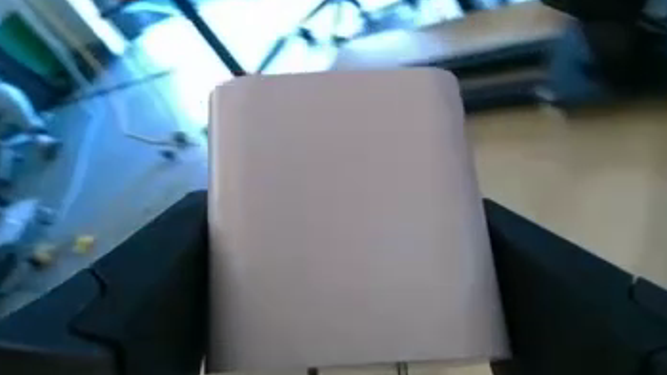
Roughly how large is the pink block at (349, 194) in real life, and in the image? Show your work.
True span ~ 4.3 cm
Opposite edges: (343, 73), (358, 364)
Apparent span = sqrt((358 - 343)**2 + (364 - 73)**2) = 291 px
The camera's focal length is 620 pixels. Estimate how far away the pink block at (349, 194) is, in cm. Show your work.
Distance from the camera = focal length * true span / apparent span = 620 * 4.3 / 291 = 9.2 cm
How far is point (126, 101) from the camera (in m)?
4.267
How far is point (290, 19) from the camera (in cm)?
351.8
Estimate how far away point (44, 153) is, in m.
4.487
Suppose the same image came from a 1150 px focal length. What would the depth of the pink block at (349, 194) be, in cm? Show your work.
Distance from the camera = focal length * true span / apparent span = 1150 * 4.3 / 291 = 17.0 cm
